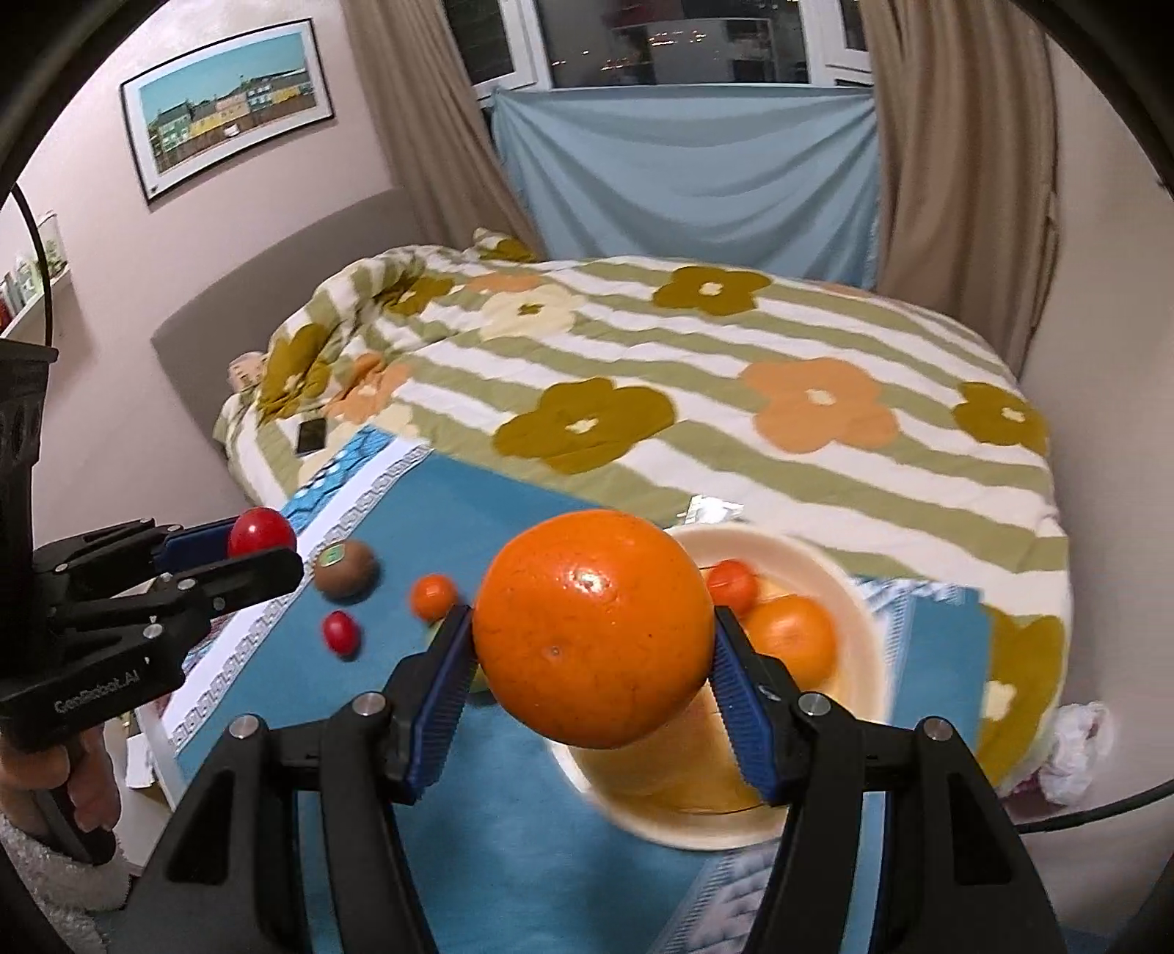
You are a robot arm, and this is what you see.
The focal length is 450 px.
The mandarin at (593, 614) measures five centimetres across.
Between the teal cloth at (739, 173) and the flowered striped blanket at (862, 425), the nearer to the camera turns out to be the flowered striped blanket.
